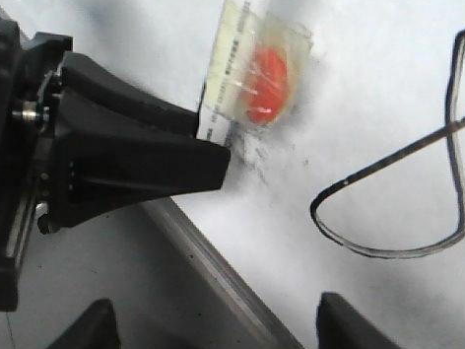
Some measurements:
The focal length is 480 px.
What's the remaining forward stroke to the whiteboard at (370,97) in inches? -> Around 3.2 inches forward.
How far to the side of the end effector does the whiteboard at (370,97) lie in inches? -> It comes to 2.3 inches right.
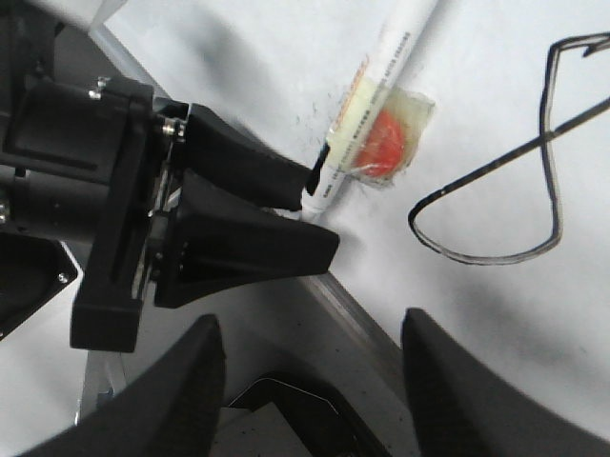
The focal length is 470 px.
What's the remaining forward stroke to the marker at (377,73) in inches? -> Around 3.9 inches forward.
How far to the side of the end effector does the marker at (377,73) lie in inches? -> It comes to 1.1 inches right.
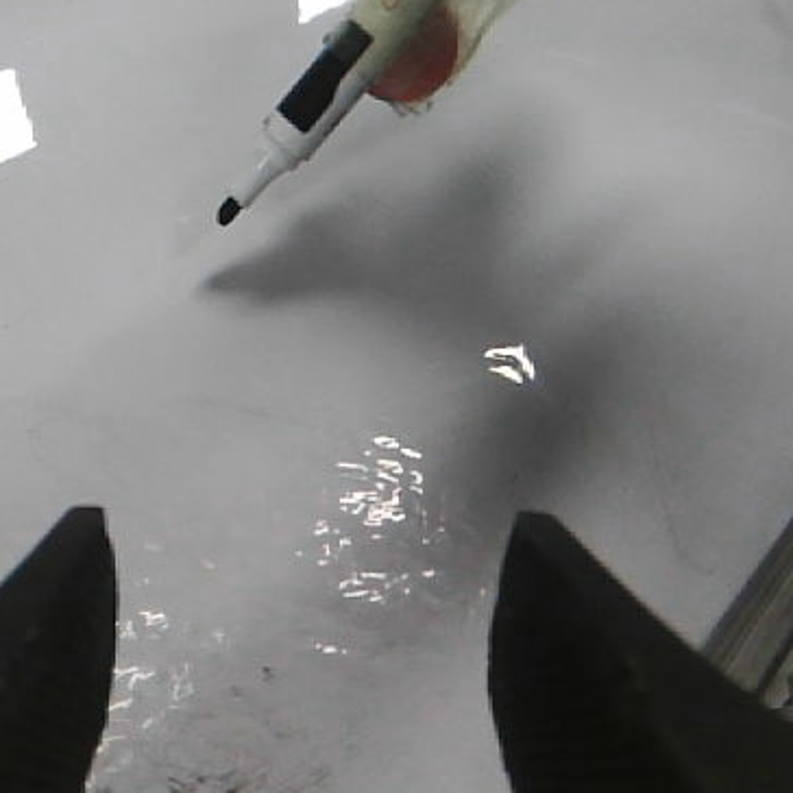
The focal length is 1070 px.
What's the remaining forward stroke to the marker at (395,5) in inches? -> Around 6.4 inches forward.
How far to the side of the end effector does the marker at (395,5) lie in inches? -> It comes to 0.9 inches right.
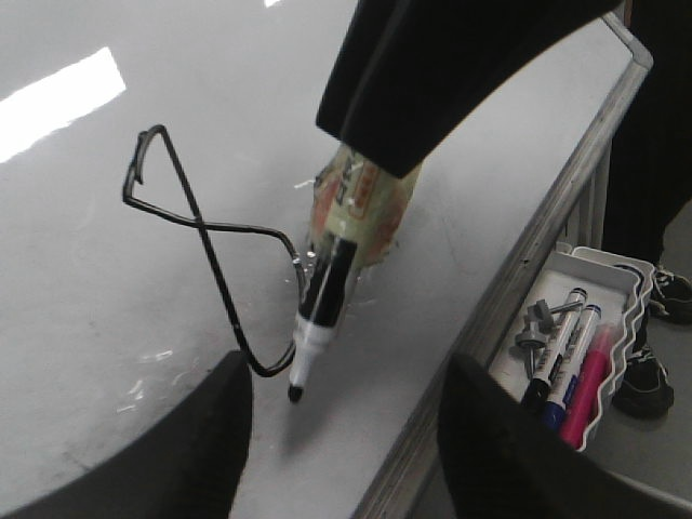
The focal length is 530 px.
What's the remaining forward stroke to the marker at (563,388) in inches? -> Around 9.7 inches forward.
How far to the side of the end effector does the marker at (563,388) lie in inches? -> It comes to 6.7 inches right.
